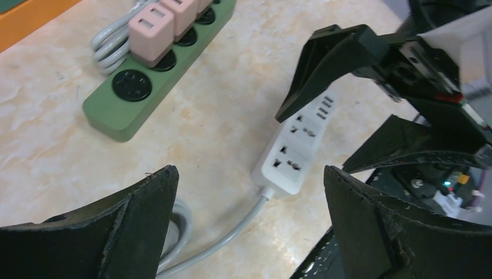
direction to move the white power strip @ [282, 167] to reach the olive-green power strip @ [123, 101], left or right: left
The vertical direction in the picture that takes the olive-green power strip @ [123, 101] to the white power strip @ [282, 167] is down.
